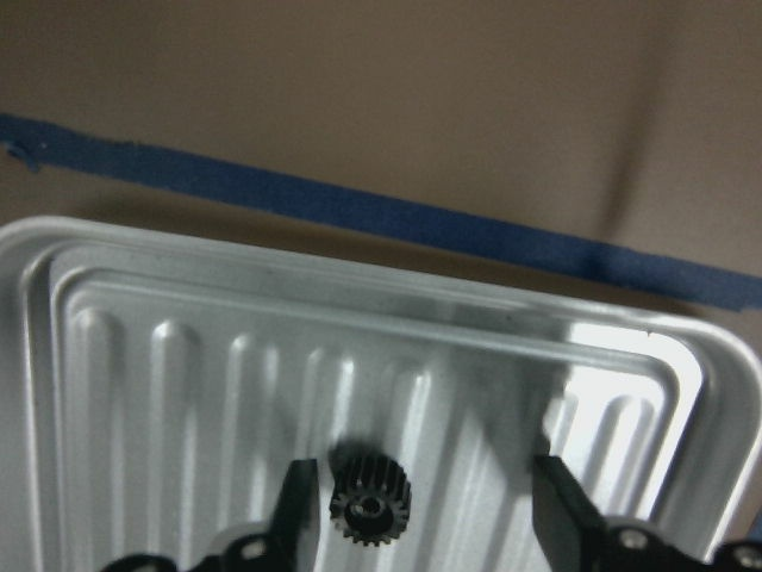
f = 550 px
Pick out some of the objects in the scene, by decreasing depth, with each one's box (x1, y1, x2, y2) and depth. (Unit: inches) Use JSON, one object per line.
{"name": "small black gear", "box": [330, 455, 411, 546], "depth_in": 5.9}
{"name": "silver metal tray", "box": [0, 218, 762, 572], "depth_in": 5.9}
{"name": "blue tape strip", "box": [0, 114, 762, 310], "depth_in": 5.2}

